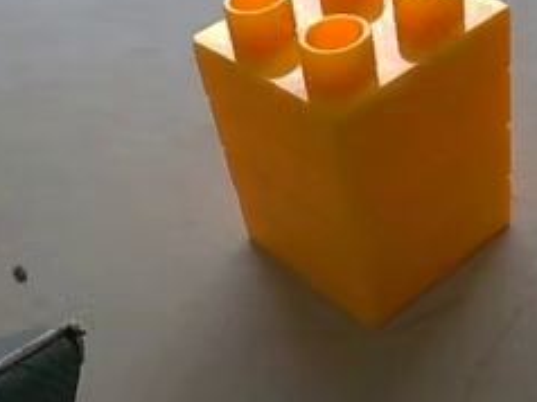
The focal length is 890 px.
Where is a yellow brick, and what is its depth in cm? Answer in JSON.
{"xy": [373, 179], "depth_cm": 12.8}
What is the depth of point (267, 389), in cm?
13.8
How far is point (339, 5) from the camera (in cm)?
13.0
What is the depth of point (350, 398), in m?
0.14
